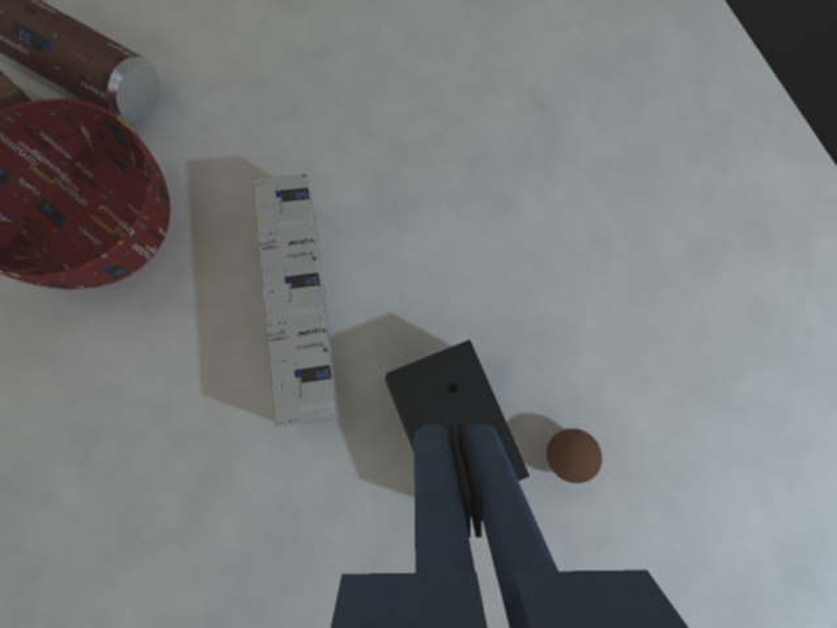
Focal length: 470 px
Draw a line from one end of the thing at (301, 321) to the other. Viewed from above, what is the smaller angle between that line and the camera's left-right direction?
about 81 degrees
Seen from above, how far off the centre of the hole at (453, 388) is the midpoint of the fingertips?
about 43 millimetres
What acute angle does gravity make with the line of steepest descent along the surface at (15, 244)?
about 24 degrees
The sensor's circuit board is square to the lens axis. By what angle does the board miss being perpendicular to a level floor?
about 76 degrees
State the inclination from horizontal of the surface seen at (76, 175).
about 0 degrees
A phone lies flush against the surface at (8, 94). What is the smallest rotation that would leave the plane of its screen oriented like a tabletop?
about 90 degrees
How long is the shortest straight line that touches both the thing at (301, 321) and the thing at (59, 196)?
about 64 millimetres
